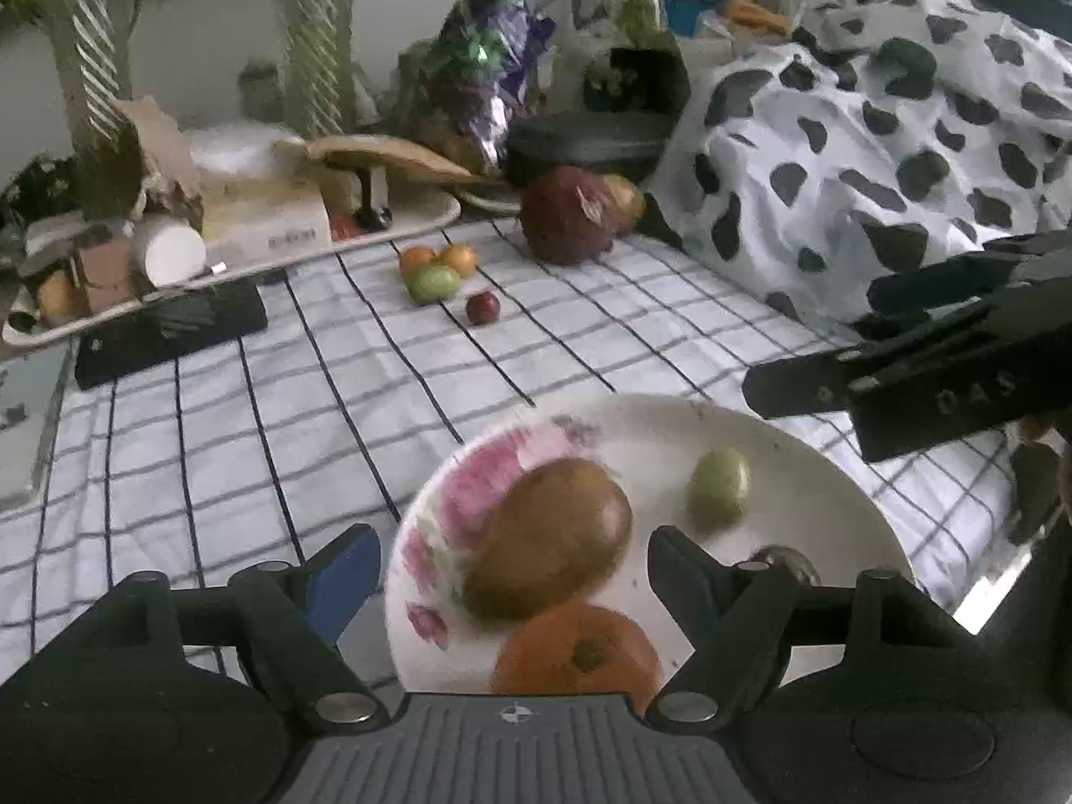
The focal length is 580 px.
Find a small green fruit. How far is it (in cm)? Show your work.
Location: (718, 488)
Edge pixels: (709, 534), (725, 448)
Size in pixels = sqrt((725 - 709)**2 + (534 - 448)**2) = 87 px
True size ~ 3.7 cm
Depth = focal length * true size / size in pixels = 580 * 3.7 / 87 = 24.7 cm
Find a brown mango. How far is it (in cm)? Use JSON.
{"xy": [546, 538], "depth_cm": 19.2}
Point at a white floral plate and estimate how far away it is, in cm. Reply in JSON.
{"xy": [816, 476], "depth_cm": 23.2}
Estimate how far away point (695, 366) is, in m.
0.341
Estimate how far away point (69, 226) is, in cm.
45.3
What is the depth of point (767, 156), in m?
0.445
